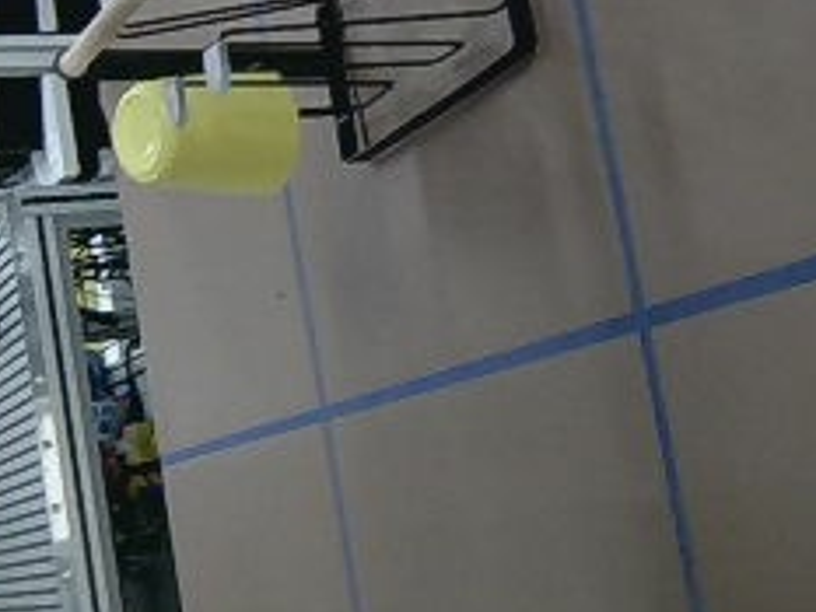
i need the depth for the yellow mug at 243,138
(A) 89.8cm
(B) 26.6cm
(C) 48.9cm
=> (A)
